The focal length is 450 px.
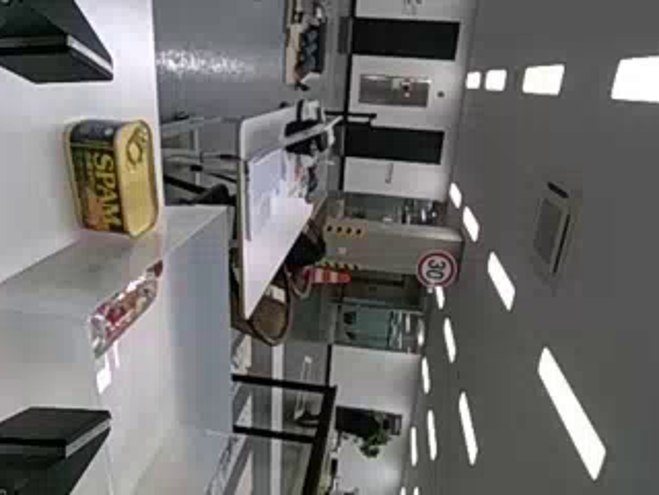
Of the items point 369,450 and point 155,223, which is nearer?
point 155,223

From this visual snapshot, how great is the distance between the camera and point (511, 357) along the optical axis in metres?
5.05

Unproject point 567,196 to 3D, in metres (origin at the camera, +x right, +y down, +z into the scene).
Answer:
(2.173, -0.462, 4.060)

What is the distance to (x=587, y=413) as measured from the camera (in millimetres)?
3340

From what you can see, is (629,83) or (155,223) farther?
(629,83)

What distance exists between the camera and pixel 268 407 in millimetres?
5344

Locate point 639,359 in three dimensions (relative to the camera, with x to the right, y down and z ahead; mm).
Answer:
(1957, 711, 2800)

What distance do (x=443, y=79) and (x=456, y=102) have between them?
51.3cm

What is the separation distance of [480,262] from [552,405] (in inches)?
119.41

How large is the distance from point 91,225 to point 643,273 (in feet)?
10.95

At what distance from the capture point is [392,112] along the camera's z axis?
9.07 metres

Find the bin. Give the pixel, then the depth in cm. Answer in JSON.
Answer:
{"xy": [23, 345], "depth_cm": 28.2}

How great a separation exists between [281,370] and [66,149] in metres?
5.68

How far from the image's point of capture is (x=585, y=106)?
389.1 cm

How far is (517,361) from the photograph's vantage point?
4.85 m

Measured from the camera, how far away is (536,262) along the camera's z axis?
4591 mm

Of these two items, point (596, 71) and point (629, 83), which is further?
point (596, 71)

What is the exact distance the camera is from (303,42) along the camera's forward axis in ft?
16.12
